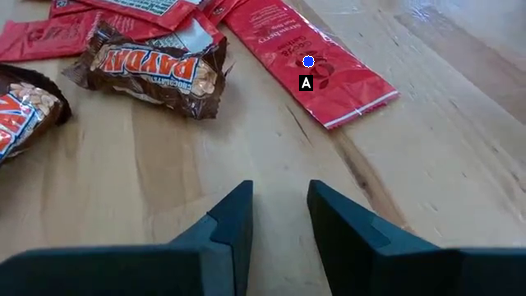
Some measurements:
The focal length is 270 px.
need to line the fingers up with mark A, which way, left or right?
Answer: right
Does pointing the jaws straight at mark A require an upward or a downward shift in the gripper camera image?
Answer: up
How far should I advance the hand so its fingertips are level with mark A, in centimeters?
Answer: 6.4
